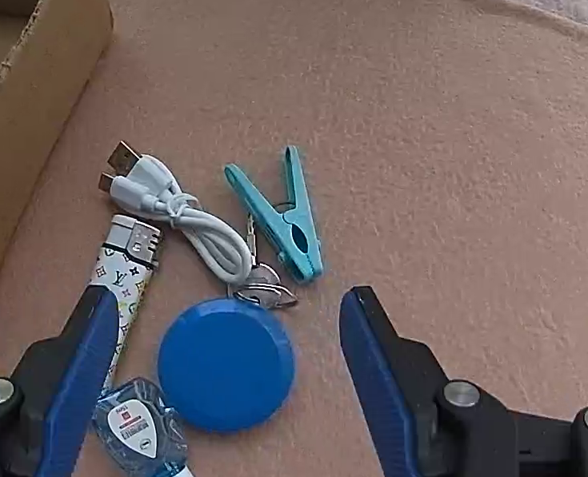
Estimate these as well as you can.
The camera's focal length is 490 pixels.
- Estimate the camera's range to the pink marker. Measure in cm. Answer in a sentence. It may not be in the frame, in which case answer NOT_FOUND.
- NOT_FOUND
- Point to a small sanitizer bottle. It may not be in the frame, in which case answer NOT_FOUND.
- x=146, y=439
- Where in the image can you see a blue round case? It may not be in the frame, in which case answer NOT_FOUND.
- x=226, y=375
